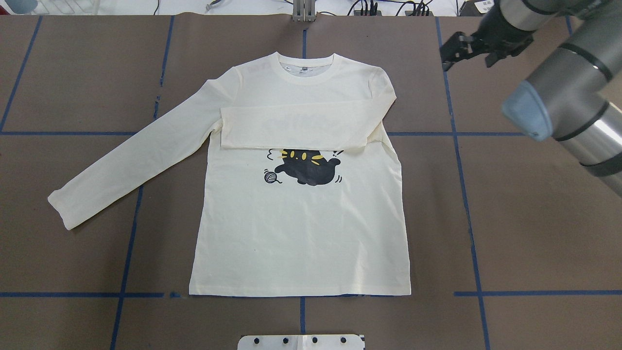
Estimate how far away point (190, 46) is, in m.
0.99
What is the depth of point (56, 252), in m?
0.79
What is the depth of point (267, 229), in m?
0.81
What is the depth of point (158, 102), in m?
0.93
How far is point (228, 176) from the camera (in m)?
0.85
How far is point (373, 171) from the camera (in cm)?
85.7
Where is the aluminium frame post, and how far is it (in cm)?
(303, 10), 99.0 cm
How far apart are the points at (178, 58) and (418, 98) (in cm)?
69.1
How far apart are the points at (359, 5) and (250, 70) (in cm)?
48.3
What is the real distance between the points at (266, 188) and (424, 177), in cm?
39.9
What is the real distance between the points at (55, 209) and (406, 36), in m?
1.05
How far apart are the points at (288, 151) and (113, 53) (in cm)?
59.9
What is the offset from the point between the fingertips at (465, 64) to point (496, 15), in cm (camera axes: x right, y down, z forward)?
-2.4, -2.3, -15.8
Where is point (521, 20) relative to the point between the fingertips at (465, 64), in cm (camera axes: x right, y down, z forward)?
-0.8, 0.0, -19.4
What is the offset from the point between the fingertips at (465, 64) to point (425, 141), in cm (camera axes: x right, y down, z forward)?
-0.9, 13.4, 21.3
